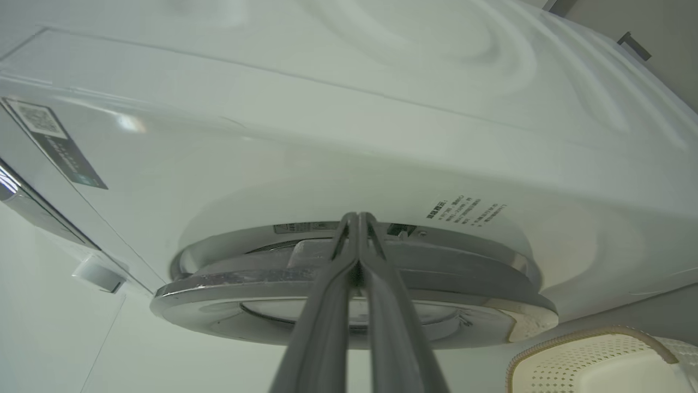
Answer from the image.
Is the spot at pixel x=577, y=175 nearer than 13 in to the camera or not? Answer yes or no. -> Yes
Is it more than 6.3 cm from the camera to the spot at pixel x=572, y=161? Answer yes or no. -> Yes
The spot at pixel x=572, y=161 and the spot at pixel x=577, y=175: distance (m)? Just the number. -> 0.009
